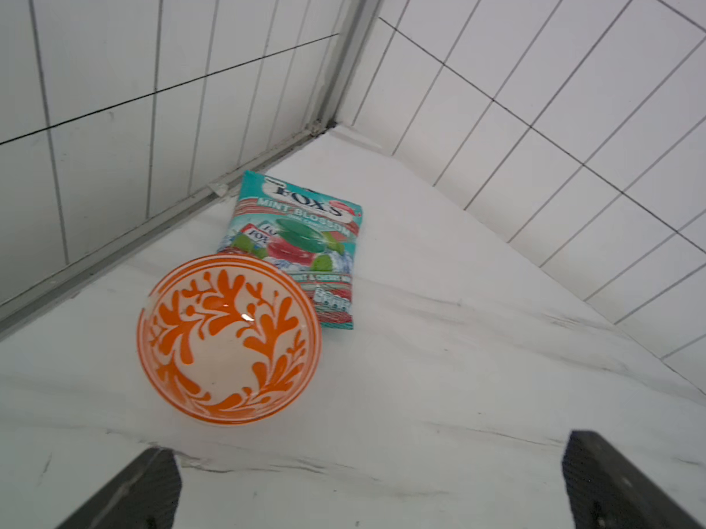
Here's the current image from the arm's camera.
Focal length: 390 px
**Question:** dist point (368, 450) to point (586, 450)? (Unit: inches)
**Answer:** 9.3 inches.

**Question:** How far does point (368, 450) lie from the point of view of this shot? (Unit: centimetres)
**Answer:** 30.0 centimetres.

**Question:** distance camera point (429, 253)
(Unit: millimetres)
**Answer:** 464 millimetres.

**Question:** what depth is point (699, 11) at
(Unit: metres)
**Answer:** 0.334 metres.

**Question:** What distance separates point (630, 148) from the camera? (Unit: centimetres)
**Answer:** 41.6 centimetres.

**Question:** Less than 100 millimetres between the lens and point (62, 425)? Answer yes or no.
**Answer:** No.

